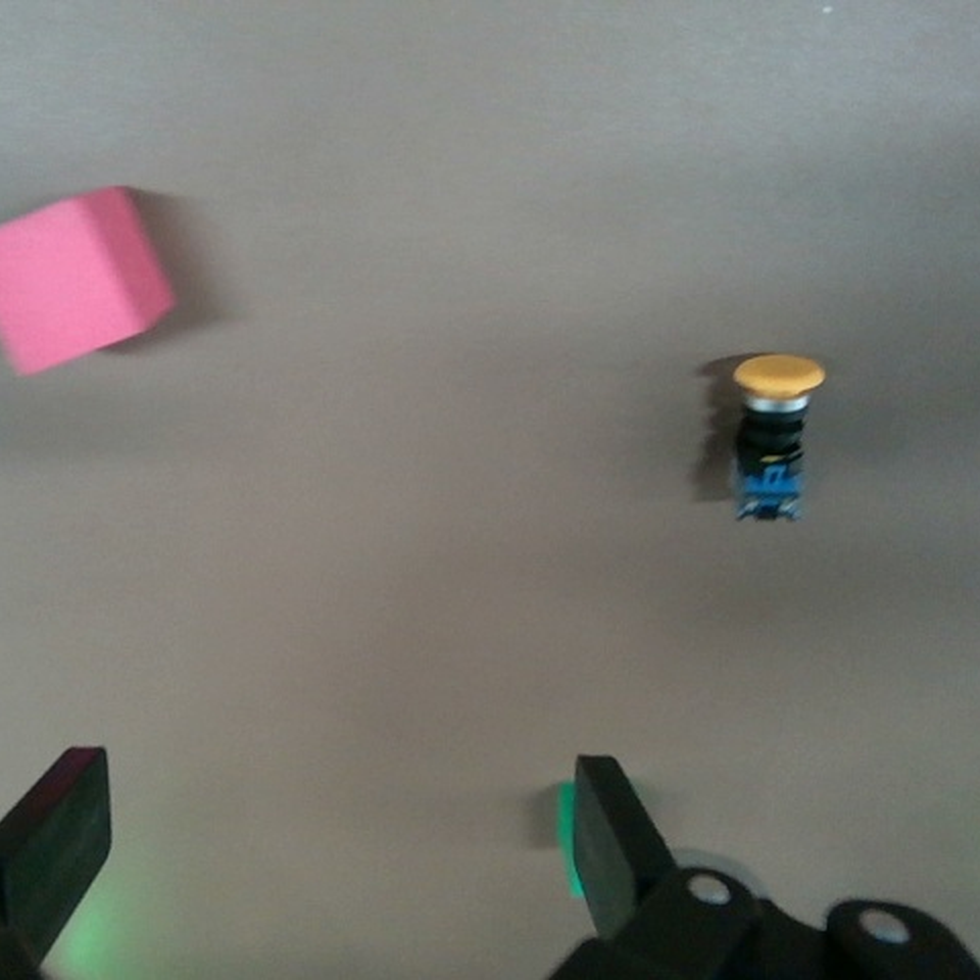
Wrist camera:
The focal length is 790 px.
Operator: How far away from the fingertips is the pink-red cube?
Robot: ~260 mm
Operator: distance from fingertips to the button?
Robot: ~315 mm
